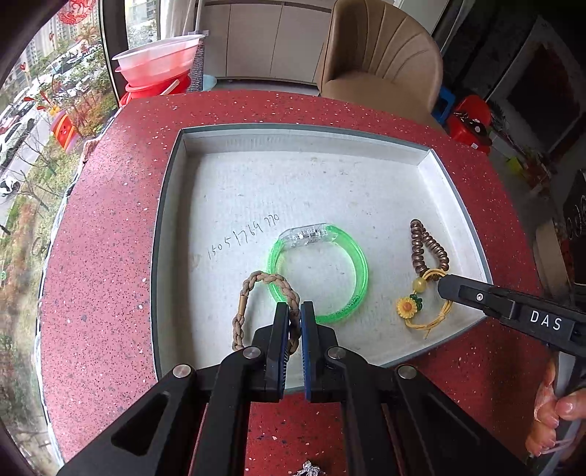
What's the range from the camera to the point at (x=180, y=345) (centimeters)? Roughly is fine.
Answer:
12 centimeters.
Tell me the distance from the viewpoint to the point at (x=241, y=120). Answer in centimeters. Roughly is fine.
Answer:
23 centimeters.
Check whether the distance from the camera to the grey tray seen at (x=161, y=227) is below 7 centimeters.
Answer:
No.
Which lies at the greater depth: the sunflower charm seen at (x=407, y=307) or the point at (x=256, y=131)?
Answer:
The point at (x=256, y=131).
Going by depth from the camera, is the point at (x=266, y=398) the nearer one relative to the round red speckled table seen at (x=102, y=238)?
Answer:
Yes.
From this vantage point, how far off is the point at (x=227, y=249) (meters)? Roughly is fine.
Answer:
0.16 meters.
